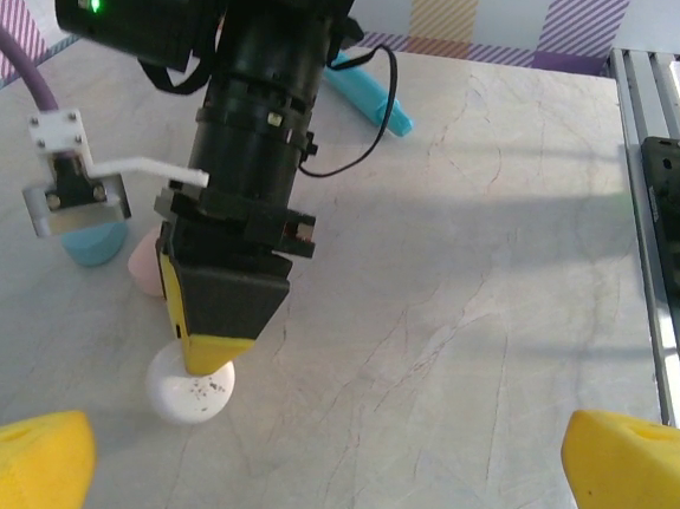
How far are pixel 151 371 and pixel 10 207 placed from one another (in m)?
0.273

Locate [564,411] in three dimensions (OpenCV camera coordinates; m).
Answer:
(0.135, 0.094, 0.279)

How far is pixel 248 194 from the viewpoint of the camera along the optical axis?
230mm

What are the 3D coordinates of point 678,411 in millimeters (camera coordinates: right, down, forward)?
(200, 93, 278)

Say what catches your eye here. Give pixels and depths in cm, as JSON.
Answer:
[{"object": "long teal cylinder", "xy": [367, 90], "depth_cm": 48.4}, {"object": "teal case", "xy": [92, 243], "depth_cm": 34.3}, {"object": "pink case", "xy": [142, 267], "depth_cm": 32.7}]

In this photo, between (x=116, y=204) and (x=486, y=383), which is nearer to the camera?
(x=116, y=204)

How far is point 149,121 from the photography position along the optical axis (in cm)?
50.2

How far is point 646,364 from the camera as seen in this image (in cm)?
30.1

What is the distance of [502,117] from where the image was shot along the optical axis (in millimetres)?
500

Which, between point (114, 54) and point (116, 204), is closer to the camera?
point (116, 204)

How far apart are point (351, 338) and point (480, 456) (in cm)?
10.6

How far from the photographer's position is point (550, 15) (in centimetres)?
60.4

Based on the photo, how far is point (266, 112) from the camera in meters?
0.226

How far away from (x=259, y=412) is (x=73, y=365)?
132 mm

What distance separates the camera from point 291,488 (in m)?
0.250

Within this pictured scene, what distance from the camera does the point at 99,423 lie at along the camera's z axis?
0.897 ft

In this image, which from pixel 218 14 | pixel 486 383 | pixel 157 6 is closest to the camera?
pixel 157 6

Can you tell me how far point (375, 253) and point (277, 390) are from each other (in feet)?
0.442
